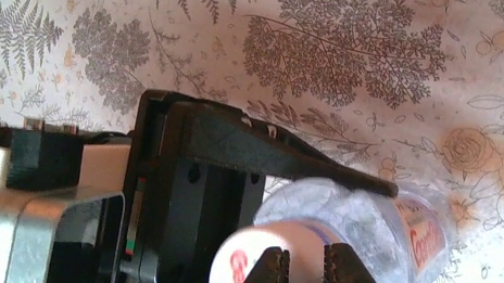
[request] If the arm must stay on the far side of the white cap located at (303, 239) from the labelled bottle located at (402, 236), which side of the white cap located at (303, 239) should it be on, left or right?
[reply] left
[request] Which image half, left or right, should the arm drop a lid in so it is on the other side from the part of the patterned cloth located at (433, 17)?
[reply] left
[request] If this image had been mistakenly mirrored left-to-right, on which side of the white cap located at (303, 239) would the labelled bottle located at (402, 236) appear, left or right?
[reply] left
